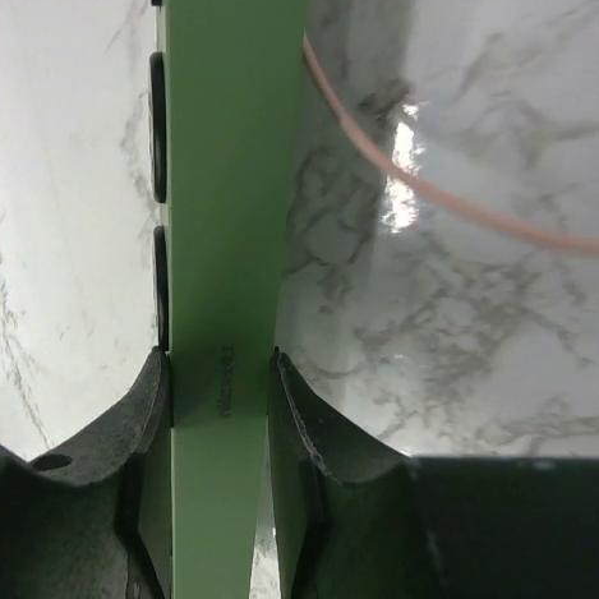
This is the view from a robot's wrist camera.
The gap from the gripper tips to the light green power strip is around 83 mm.
